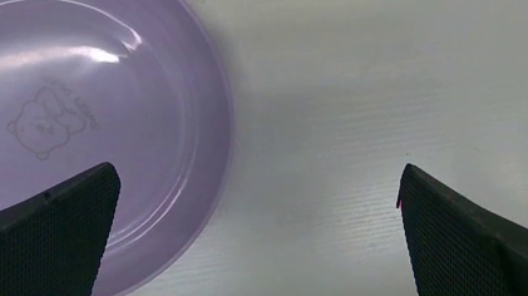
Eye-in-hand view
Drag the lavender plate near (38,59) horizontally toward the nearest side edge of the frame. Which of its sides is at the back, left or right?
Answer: right
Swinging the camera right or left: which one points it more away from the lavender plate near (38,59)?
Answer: right
